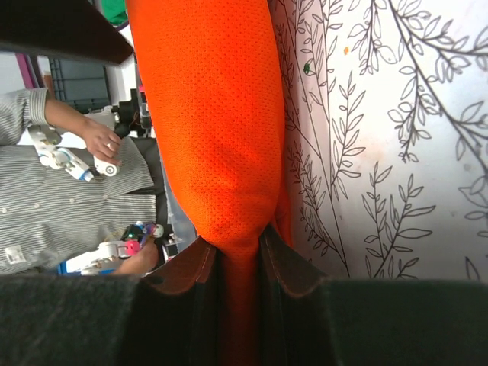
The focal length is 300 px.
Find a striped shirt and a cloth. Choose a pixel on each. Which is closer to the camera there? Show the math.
Striped shirt: pixel (56, 216), depth ~ 92.1 cm
Cloth: pixel (207, 55), depth ~ 9.8 cm
Comparison: 9.8 < 92.1
Answer: cloth
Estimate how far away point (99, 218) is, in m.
0.98
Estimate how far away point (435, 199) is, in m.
0.07
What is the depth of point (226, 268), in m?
0.10
